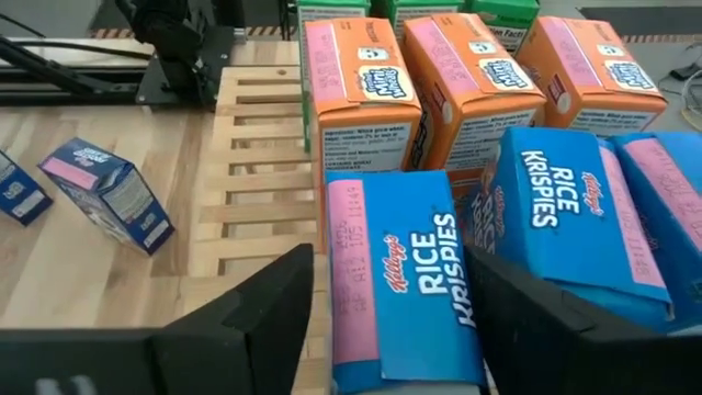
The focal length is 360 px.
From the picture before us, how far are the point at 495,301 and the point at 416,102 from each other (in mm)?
87

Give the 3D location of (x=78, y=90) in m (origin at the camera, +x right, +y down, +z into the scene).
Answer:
(-0.402, -0.157, 0.509)

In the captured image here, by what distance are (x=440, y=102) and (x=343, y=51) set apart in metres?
0.049

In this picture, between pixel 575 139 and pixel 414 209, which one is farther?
pixel 575 139

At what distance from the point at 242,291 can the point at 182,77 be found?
0.541m

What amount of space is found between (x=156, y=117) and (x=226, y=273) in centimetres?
40.9

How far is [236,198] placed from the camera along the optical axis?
0.259 meters

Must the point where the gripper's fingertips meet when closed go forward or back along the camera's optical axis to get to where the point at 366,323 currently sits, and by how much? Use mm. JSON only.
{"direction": "back", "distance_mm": 24}

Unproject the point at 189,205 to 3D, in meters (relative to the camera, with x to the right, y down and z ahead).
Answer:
(-0.208, 0.009, 0.442)

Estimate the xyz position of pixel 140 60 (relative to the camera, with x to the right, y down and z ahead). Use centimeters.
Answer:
(-36.2, -23.3, 59.3)

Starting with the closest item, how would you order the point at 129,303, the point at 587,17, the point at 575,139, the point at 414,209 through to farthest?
1. the point at 414,209
2. the point at 575,139
3. the point at 129,303
4. the point at 587,17

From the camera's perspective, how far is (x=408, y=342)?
0.267ft

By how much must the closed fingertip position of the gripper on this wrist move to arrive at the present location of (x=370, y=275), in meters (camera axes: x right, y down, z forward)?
(-0.007, 0.002, -0.017)

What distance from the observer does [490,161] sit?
0.148 m

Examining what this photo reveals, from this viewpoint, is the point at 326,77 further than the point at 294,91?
No

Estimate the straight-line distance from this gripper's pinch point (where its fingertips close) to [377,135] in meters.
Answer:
0.058

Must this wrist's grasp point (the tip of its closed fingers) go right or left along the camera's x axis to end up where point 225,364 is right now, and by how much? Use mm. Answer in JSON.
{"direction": "left", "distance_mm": 29}

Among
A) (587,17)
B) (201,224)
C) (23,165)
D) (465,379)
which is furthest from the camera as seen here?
(587,17)

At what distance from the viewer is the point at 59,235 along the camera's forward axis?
40.3 centimetres

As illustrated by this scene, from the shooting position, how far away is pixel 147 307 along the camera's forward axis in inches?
14.31

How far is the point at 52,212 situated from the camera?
41.9 cm

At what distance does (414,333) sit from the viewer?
8.3cm

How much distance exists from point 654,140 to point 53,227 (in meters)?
0.545

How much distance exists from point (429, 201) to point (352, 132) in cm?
5.1

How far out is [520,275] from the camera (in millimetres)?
81

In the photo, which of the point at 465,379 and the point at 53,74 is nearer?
the point at 465,379

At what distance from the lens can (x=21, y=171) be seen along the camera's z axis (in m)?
0.379
